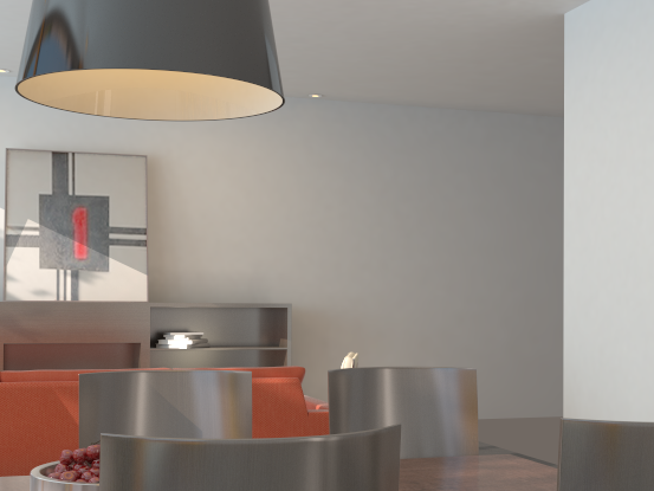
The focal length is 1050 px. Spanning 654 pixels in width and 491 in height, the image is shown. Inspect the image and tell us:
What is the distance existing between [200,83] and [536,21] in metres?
5.23

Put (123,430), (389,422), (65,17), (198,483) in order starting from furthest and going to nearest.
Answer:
(389,422)
(123,430)
(65,17)
(198,483)

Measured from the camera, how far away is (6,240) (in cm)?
911

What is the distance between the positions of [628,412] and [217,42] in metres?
4.81

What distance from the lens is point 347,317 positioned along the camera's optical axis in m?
10.2

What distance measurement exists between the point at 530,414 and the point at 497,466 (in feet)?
26.6

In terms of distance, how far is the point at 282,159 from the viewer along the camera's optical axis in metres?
10.1

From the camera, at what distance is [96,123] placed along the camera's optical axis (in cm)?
965

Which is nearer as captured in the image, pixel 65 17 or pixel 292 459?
pixel 292 459

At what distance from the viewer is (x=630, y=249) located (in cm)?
625

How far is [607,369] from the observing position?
6460mm

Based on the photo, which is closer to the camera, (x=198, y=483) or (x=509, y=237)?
(x=198, y=483)

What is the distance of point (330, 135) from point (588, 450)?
8.66 metres

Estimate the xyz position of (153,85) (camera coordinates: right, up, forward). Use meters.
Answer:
(-0.42, 0.38, 2.57)

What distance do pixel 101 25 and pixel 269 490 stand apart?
1.01m

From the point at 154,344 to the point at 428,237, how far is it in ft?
9.59

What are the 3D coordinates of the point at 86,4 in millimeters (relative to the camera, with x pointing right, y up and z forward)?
(-462, 464, 2065)

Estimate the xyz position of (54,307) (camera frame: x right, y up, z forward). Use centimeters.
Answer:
(-225, -51, 880)

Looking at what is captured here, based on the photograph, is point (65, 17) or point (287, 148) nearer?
point (65, 17)

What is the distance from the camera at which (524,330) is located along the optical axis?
1076 cm

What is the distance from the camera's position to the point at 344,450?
5.07ft

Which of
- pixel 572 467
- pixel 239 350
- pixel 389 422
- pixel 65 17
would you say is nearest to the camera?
pixel 572 467

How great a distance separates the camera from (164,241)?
9.76 m
